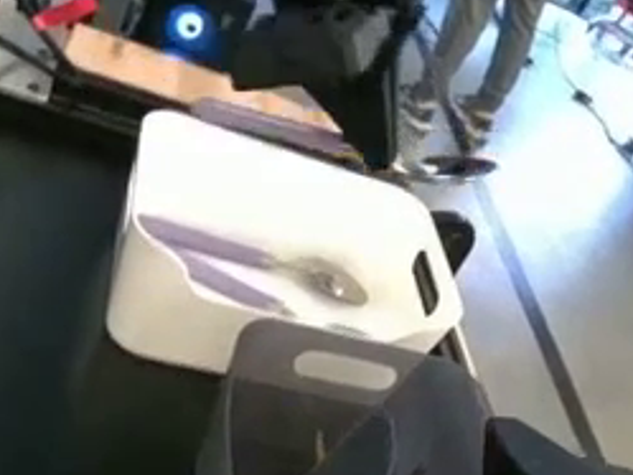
Q1. what is distance of the point at (486, 184) to the camera
[A] 235.9 inches
[B] 122.8 inches
[C] 64.0 inches
A1. [B]

Q2. Ranking the point at (113, 400) and the point at (385, 240) by distance from the camera, which comes out farther?
[A] the point at (385, 240)
[B] the point at (113, 400)
A2. [A]

Q3. Is the point at (184, 430) more distant from the camera than 10 inches?
[A] No
[B] Yes
A3. [B]

Q4. What's the range from the camera to the point at (621, 280)?
[A] 1136.0 inches
[B] 528.9 inches
[C] 114.6 inches
[D] 246.2 inches
A4. [C]

